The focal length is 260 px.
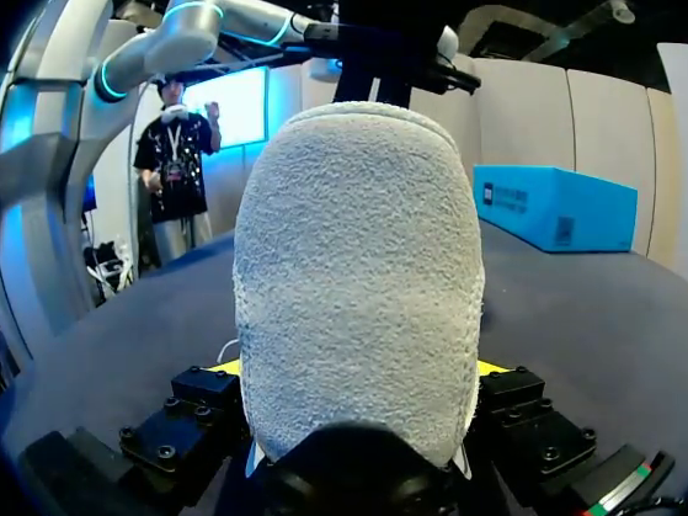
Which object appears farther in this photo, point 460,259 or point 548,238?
point 548,238

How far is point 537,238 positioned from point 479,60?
77.04 inches

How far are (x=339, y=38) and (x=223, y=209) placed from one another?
7.000 feet

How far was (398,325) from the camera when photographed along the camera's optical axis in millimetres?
57

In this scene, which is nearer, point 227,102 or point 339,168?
point 339,168

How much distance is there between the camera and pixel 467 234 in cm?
6.3

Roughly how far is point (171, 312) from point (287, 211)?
0.236 m

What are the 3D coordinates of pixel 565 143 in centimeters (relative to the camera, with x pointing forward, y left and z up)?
(123.6, -160.6, 85.8)

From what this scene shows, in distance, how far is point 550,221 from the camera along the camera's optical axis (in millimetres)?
317

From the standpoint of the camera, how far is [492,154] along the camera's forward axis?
5.237 ft

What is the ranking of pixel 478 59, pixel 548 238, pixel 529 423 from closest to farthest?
pixel 529 423 → pixel 548 238 → pixel 478 59

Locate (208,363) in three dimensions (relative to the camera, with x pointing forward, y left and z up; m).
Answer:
(0.152, 0.095, -0.073)

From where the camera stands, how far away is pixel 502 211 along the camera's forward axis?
47.9 centimetres

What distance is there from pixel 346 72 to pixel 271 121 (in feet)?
6.486

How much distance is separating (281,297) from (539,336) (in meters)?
0.195

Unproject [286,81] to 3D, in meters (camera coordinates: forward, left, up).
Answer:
(1.701, 0.486, 1.413)

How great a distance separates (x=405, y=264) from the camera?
0.059 metres

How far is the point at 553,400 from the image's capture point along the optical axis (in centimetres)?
9.4

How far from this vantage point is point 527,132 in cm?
138.2

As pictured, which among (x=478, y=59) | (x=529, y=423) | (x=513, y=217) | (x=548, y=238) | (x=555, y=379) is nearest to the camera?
(x=529, y=423)

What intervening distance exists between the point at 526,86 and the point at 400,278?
2.203 meters

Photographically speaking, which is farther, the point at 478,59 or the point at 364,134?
the point at 478,59

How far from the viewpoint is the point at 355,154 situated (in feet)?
0.202
